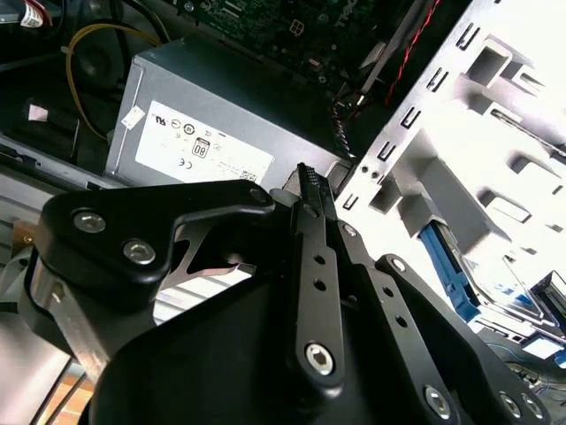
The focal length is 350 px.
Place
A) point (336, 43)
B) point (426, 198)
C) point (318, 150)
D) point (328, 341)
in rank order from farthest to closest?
point (426, 198)
point (336, 43)
point (318, 150)
point (328, 341)

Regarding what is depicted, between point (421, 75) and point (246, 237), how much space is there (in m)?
0.128

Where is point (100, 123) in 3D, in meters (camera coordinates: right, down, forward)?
(-0.169, -0.081, 0.324)

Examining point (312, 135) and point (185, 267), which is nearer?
point (185, 267)

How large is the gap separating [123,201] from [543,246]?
0.506 m

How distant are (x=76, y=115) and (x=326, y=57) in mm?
208

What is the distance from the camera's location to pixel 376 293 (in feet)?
0.290

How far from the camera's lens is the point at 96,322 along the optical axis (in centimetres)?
6.7

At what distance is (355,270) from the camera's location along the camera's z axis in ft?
0.327

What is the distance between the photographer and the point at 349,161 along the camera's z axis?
0.215m

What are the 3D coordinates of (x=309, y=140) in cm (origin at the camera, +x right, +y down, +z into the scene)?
(1.7, -4.2, 21.0)

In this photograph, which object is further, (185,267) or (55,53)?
(55,53)

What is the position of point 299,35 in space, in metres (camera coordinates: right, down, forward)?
(0.015, -0.152, 0.303)

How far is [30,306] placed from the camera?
82 mm

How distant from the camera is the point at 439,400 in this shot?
0.208ft

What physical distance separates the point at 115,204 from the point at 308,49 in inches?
10.79

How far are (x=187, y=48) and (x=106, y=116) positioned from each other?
0.134m

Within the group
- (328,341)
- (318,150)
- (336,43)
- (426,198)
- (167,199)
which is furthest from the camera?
(426,198)

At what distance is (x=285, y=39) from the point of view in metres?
0.305

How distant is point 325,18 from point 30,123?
0.231 metres

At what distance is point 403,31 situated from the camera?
0.571ft

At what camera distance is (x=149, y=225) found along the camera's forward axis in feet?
0.266

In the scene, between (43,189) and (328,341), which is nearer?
(328,341)
